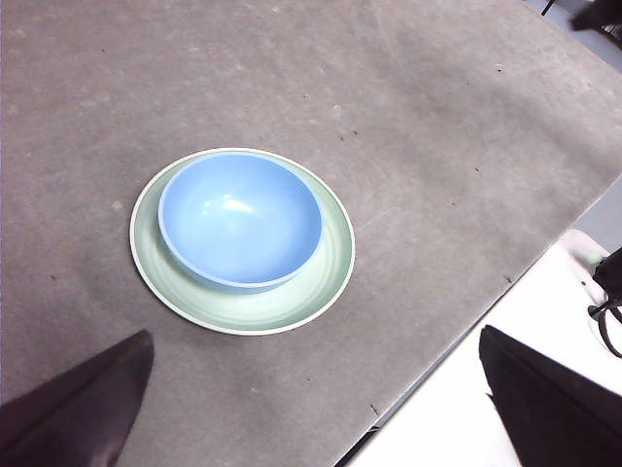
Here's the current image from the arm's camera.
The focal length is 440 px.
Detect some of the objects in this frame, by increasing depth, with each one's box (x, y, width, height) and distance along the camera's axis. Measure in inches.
1. light green plate: [130, 148, 225, 187], 16.4 in
2. blue bowl: [158, 152, 165, 137], 16.8 in

